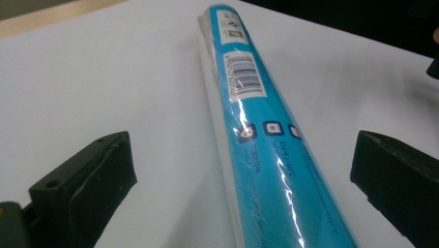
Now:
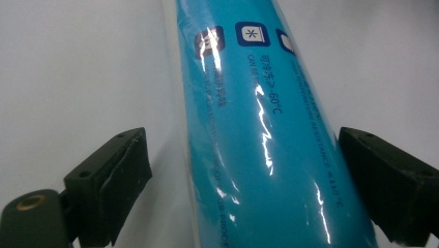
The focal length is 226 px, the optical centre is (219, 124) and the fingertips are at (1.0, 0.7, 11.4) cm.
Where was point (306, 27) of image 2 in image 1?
[308, 116]
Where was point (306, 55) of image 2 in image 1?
[310, 136]
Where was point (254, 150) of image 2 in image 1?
[281, 199]
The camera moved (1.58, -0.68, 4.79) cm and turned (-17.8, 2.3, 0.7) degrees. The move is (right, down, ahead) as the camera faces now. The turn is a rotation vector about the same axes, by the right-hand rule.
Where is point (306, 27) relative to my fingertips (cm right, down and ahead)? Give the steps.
Match in image 1: (308, 116)
Lens distortion: small, but the point shifts too little to triangulate reliably
Depth by eye ≈ 17.5 cm
Right of the camera = (x - centre x) * depth / focal length = (306 - 219) * 17.5 / 226 = 6.7 cm
Down from the camera = (y - centre y) * depth / focal length = (27 - 124) * 17.5 / 226 = -7.5 cm
From the fingertips = (right, down, depth) - fingertips = (6.7, -7.5, 17.5) - (1.0, 0.7, 11.4) = (5.7, -8.2, 6.1) cm
Between the fingers? no
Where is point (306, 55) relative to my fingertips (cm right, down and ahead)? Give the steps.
Match in image 1: (310, 136)
Lens distortion: small
Corrected for the turn = (310, 136) rotated by (17.8, -2.3, -0.7) degrees = (302, 64)
Shift in y = 64 - 55 = 9 px, too small to triangulate
Depth by eye ≈ 16.2 cm
Right of the camera = (x - centre x) * depth / focal length = (306 - 219) * 16.2 / 226 = 6.2 cm
Down from the camera = (y - centre y) * depth / focal length = (55 - 124) * 16.2 / 226 = -4.9 cm
From the fingertips = (right, down, depth) - fingertips = (6.2, -4.9, 16.2) - (1.0, 0.7, 11.4) = (5.2, -5.6, 4.8) cm
Between the fingers? no
